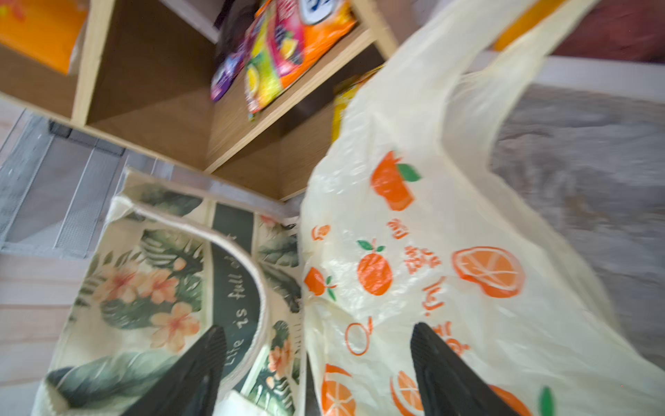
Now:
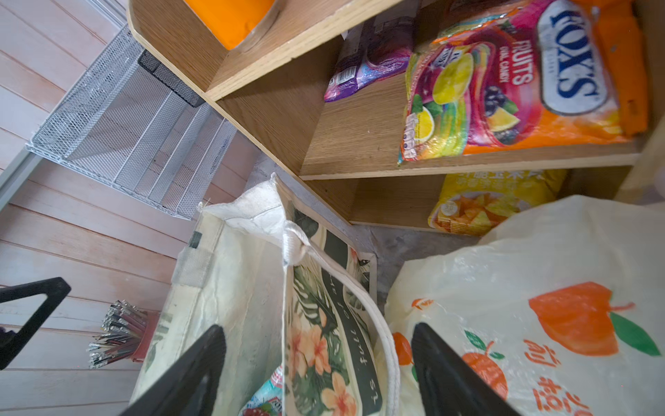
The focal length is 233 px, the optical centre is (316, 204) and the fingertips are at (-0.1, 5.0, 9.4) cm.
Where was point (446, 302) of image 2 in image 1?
[335, 223]
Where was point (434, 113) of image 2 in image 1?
[254, 65]
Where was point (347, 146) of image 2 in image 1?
[229, 127]
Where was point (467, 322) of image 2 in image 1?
[354, 233]
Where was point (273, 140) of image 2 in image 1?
[164, 146]
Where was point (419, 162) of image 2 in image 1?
[263, 109]
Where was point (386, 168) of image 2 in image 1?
[250, 128]
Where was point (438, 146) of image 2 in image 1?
[266, 89]
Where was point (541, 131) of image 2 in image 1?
[310, 42]
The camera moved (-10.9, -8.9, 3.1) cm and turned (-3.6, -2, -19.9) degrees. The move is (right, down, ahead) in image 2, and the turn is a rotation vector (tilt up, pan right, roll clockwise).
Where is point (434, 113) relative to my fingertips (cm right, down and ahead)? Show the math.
Match in image 1: (254, 65)
Lens distortion: small
With the camera's turn undone = (254, 65) rotated by (3.6, 2, 19.9) degrees = (315, 33)
Parallax in x = 315 - 434 = -119 px
Pixels from centre = 315 - 316 = -1 px
Depth = (focal length * move right - pixels from centre * move ahead) / parallax = (233 * (-10.9) - (-1) * 3.1) / (-119) = (-2539.7 - (-3.1)) / (-119) = -2536.6 / (-119) = 21.3 cm
Right of the camera ≈ 10.8 cm
Down from the camera ≈ -7.8 cm
From the fingertips = (right, down, depth) - fingertips = (10.8, -7.8, 21.3) - (-0.1, 5.0, 9.4) = (10.9, -12.8, 11.9) cm
Would closing now pinch that exact spot? no
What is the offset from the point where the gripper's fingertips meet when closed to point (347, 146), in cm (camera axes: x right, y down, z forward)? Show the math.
Match in image 1: (229, 127)
Lens distortion: small
With the camera's turn undone = (229, 127) rotated by (3.6, 2, 19.9) degrees = (270, 87)
Parallax in x = 270 - 347 = -77 px
Pixels from centre = 270 - 316 = -46 px
Depth = (focal length * move right - pixels from centre * move ahead) / parallax = (233 * (-10.9) - (-46) * 3.1) / (-77) = (-2539.7 - (-142.6)) / (-77) = -2397.1 / (-77) = 31.1 cm
Right of the camera ≈ 4.2 cm
Down from the camera ≈ -7.3 cm
From the fingertips = (right, down, depth) - fingertips = (4.2, -7.3, 31.1) - (-0.1, 5.0, 9.4) = (4.3, -12.3, 21.7) cm
Would closing now pinch that exact spot? no
